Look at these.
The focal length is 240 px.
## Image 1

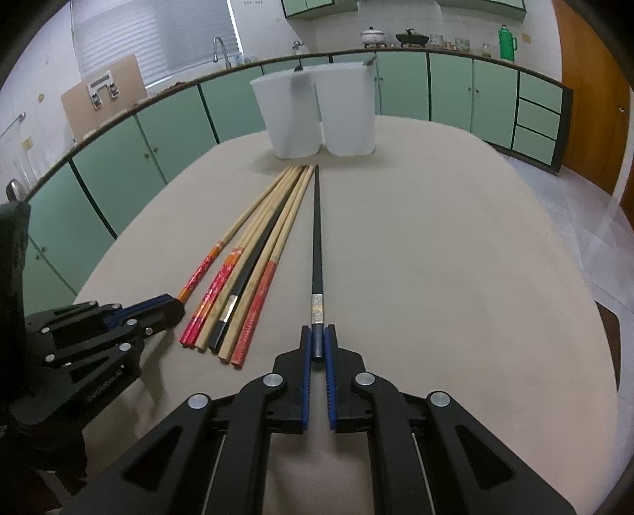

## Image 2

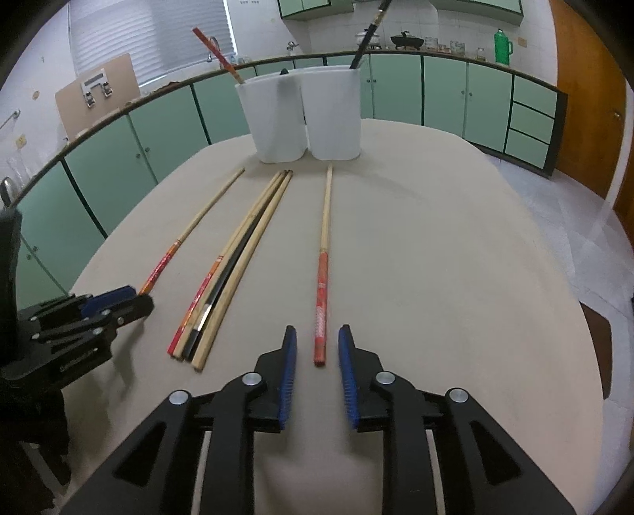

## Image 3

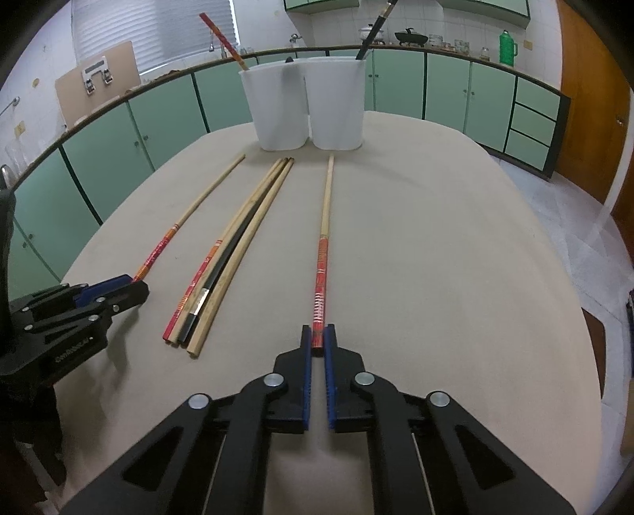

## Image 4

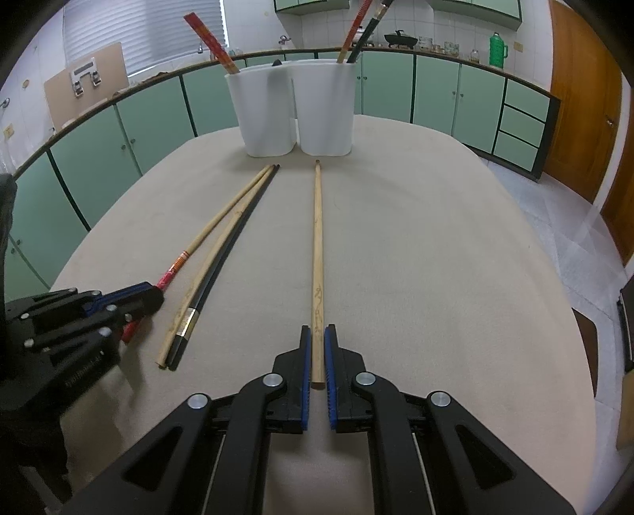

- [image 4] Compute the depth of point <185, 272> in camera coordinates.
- 166 millimeters
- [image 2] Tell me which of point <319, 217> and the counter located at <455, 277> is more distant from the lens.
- Point <319, 217>
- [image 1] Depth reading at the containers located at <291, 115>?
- 254 millimeters
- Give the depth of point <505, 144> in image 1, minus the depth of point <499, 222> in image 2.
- 1125 millimeters
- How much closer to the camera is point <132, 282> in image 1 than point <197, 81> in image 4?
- 821 millimeters
